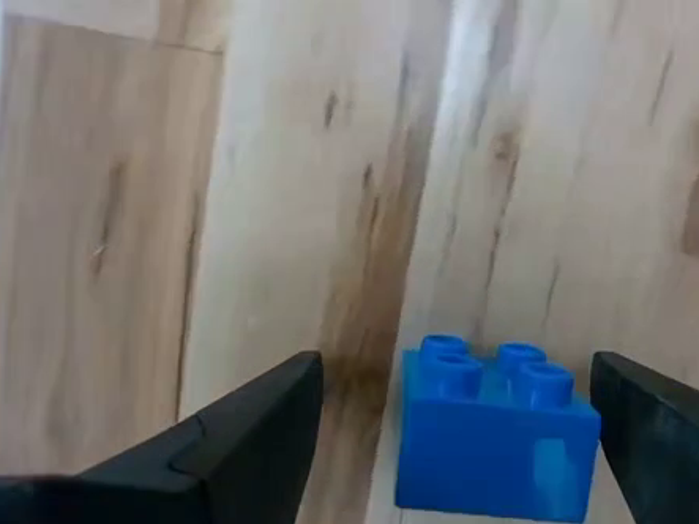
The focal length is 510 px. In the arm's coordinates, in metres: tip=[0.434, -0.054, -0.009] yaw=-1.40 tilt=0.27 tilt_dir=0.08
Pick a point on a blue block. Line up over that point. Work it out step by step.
Blue block: at (500, 431)
Going straight down, the gripper lands at: (462, 377)
Offset right in the image ≈ 0.002 m
Offset up in the image ≈ 0.000 m
Image right, in the arm's axes = (cos(yaw), sin(yaw)) = (cos(-1.40), sin(-1.40)) = (0.170, -0.985)
Image up, in the arm's axes = (-sin(yaw), cos(yaw)) = (0.985, 0.170)
Move = offset right × image right + offset up × image up = 0.002 × (0.170, -0.985) + 0.000 × (0.985, 0.170) = (0.000, -0.002) m
Target = tip + move = (0.434, -0.054) + (0.000, -0.002) = (0.434, -0.056) m
Distance to move = √(0.000² + (-0.002)²) = 0.002 m
Lined up before moving (within 0.02 m)? 0.002 < 0.02, so yes
